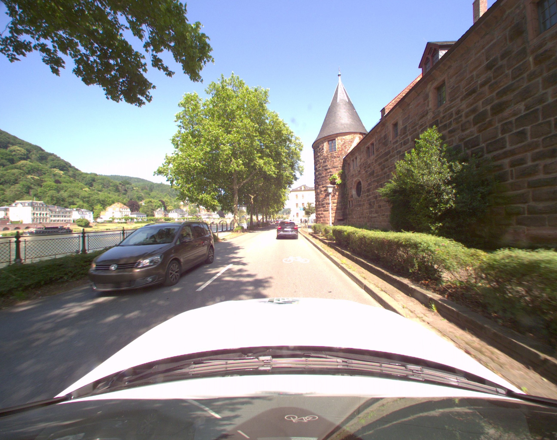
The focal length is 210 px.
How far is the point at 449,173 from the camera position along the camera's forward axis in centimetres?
776

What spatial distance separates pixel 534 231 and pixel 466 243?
6.72ft

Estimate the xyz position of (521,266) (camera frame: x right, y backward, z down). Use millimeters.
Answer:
(2390, -2085, 472)

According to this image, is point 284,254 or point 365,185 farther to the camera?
point 365,185

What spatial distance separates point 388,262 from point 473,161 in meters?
5.79

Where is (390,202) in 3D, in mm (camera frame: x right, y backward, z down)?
(6598, -12656, -957)

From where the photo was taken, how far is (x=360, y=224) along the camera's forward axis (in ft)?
70.0

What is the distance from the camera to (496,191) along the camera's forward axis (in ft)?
25.5

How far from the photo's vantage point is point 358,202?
22.0 meters

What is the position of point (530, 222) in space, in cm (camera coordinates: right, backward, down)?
(801, -674, 11)

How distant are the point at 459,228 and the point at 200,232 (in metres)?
10.1

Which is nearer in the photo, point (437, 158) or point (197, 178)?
point (437, 158)

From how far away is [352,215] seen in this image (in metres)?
24.1

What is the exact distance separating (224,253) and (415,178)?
9340 mm

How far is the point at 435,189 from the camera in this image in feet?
28.3

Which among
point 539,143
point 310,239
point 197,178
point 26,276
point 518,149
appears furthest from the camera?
point 197,178

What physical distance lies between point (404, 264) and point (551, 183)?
5.68 m

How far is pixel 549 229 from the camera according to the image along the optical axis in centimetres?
625

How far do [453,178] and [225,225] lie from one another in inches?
1225

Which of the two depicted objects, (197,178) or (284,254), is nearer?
(284,254)

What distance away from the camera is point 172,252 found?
5379mm

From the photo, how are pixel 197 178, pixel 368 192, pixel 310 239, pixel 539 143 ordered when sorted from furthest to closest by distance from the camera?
pixel 197 178, pixel 368 192, pixel 310 239, pixel 539 143

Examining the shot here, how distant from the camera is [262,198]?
53.2m
